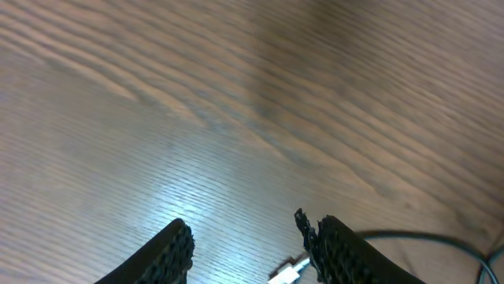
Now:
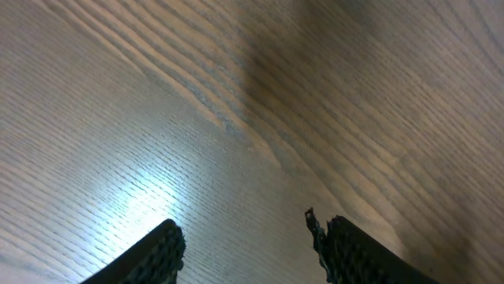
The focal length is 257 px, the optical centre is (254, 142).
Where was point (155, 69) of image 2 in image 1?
[58, 57]
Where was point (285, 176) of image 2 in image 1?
[213, 134]
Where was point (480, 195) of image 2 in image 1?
[446, 110]
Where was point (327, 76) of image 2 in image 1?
[230, 21]
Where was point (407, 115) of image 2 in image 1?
[331, 40]
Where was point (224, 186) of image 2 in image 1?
[153, 157]
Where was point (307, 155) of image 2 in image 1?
[230, 107]
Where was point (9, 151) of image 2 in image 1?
out of view
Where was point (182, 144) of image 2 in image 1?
[102, 124]
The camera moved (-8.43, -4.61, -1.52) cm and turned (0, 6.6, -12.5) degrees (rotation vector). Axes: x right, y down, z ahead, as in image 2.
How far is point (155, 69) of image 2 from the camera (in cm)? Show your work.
Same point in image 1: (58, 57)
Lens distortion: small
Corrected for the turn = (58, 57) rotated by (0, -6.6, 12.5) degrees = (33, 1)
Disparity in x = 33 - 155 = -122 px
Pixels from centre = 33 - 254 = -221 px
Depth = (focal length * move right - pixels from centre * move ahead) / disparity = (257 * (-8.43) - (-221) * (-1.52)) / (-122) = (-2166.51 - 335.92) / (-122) = -2502.43 / (-122) = 20.5 cm
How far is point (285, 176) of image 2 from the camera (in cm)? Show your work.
Same point in image 1: (213, 134)
Lens distortion: small
Corrected for the turn = (213, 134) rotated by (0, -6.6, 12.5) degrees = (185, 122)
Disparity in x = 185 - 285 = -100 px
Pixels from centre = 185 - 254 = -69 px
Depth = (focal length * move right - pixels from centre * move ahead) / disparity = (257 * (-8.43) - (-69) * (-1.52)) / (-100) = (-2166.51 - 104.88) / (-100) = -2271.39 / (-100) = 22.7 cm
